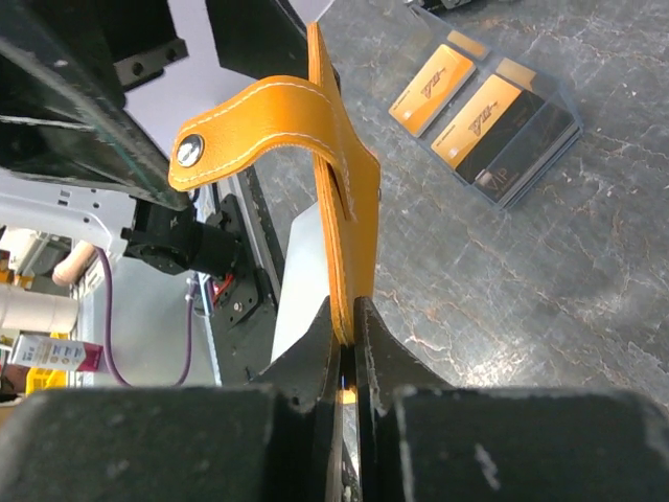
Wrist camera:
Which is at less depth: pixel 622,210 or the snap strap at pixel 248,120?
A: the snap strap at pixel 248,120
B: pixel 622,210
A
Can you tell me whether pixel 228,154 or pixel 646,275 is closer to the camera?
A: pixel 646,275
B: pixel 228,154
B
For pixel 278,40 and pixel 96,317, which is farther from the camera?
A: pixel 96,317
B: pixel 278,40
A
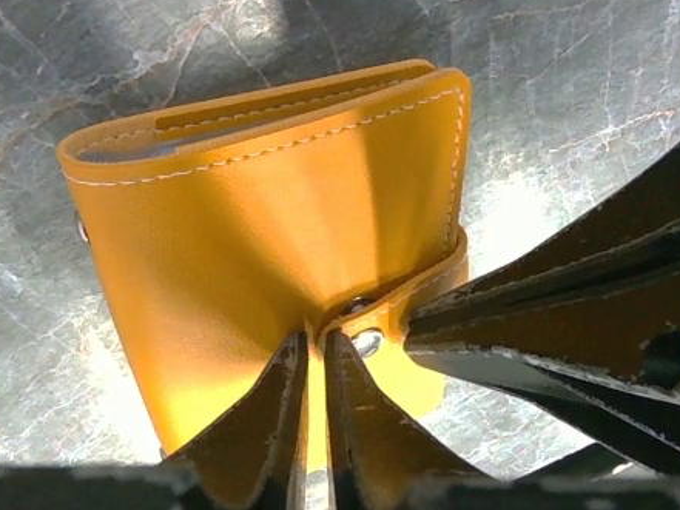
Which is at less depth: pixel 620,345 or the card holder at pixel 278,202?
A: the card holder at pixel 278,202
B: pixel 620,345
B
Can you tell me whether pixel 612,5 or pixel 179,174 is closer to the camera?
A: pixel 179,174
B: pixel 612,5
A
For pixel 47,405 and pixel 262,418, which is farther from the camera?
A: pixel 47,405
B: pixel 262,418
A
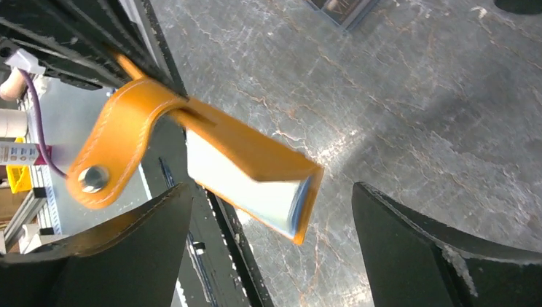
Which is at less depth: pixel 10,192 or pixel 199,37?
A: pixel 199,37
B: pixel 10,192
A
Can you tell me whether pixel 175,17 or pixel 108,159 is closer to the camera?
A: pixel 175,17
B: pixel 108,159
B
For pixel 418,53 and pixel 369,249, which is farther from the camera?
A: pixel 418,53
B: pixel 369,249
A
